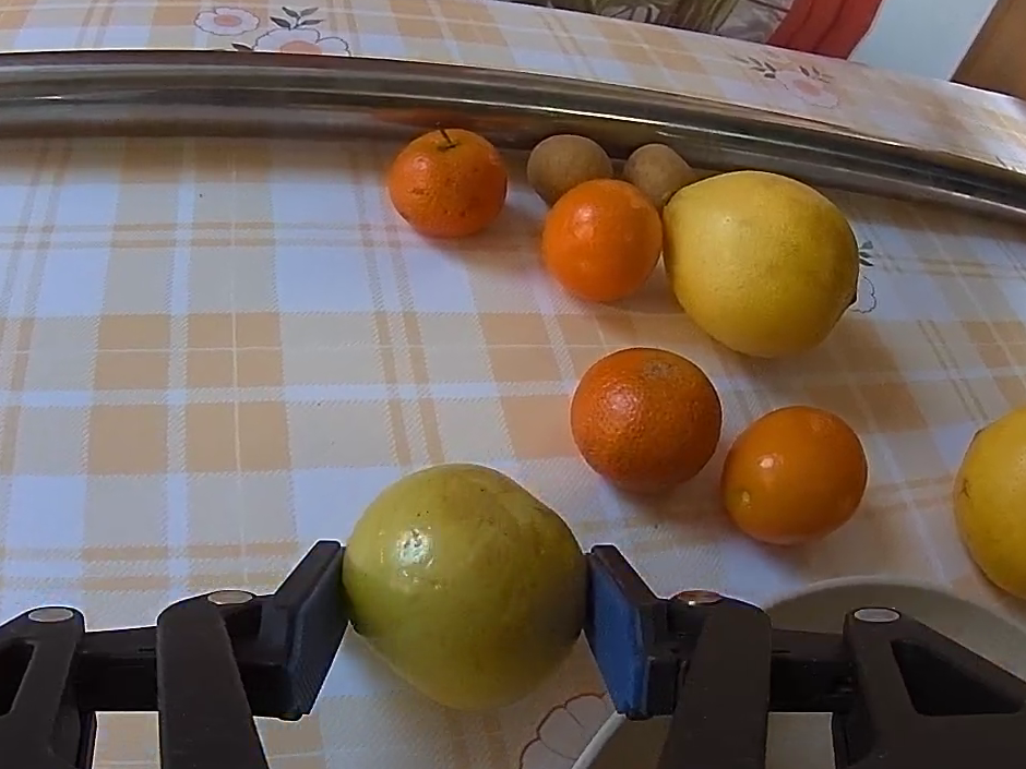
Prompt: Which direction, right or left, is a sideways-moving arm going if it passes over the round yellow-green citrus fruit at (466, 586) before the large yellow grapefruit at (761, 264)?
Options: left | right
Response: right

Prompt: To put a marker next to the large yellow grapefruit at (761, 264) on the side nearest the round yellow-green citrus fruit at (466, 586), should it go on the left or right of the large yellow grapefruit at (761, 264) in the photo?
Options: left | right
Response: left

